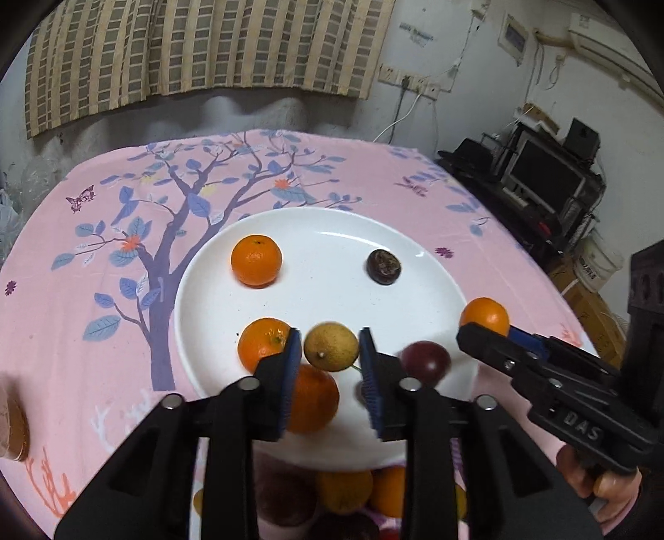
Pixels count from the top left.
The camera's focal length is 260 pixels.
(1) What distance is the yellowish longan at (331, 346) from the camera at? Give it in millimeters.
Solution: About 124 mm from the camera.
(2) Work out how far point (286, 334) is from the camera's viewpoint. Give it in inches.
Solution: Its depth is about 6.3 in.
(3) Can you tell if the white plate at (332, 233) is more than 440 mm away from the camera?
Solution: No
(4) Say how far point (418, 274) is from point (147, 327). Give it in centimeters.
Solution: Approximately 27.2 cm.
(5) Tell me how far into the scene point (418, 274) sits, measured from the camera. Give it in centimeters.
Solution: I'd estimate 26.7 cm.
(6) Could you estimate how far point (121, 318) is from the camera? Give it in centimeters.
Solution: Point (121, 318) sits about 17.1 cm away.
